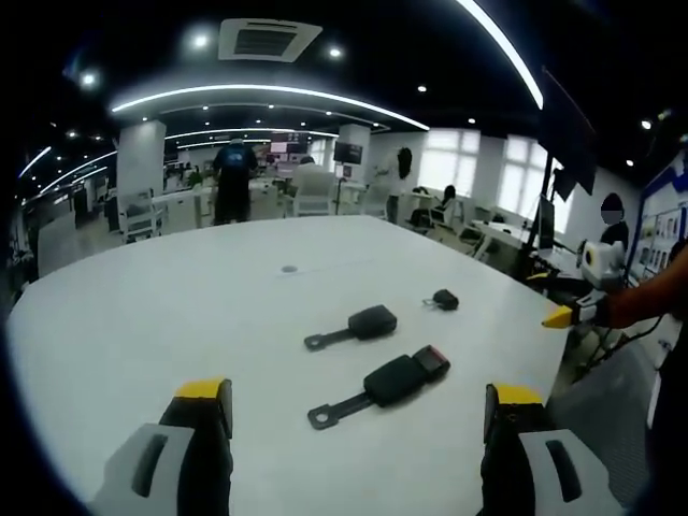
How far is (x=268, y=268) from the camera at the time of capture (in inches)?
22.00

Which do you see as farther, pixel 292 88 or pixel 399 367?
pixel 292 88

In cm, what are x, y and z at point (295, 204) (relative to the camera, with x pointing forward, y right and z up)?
(251.3, -69.8, 85.7)

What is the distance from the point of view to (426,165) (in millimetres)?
4776

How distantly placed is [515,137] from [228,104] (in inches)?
227.68

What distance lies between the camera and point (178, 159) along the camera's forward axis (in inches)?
132.00

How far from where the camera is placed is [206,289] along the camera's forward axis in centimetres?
43.0

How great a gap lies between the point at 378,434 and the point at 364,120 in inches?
241.35

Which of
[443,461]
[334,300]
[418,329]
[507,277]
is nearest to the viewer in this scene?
[443,461]

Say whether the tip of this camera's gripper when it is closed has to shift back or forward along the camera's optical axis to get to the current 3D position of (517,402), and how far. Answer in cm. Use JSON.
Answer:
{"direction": "back", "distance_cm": 4.7}

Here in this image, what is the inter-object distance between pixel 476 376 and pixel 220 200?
2.835 m

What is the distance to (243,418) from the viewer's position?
20.4 cm

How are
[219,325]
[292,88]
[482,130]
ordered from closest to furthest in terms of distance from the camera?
1. [219,325]
2. [292,88]
3. [482,130]

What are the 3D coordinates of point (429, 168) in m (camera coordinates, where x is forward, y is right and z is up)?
(4.719, 1.756, 2.578)

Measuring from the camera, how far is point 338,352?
0.330 m

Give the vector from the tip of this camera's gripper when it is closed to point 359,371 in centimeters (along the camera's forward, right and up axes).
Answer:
(18.4, 0.3, -7.2)

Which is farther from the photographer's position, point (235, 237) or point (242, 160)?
point (242, 160)

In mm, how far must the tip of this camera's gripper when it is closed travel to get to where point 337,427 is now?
152

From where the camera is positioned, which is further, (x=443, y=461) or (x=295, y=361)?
(x=295, y=361)

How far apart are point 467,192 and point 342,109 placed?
3.358 m

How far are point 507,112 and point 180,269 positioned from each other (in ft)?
15.479

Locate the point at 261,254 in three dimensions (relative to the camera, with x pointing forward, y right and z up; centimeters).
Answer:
(63.5, -27.6, 7.0)

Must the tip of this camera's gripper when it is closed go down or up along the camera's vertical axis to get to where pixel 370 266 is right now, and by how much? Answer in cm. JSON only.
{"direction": "up", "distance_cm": 9.2}

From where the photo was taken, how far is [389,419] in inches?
9.14

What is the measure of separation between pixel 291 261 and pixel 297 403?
17.06 inches

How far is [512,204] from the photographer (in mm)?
3480

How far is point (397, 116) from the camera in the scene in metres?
4.067
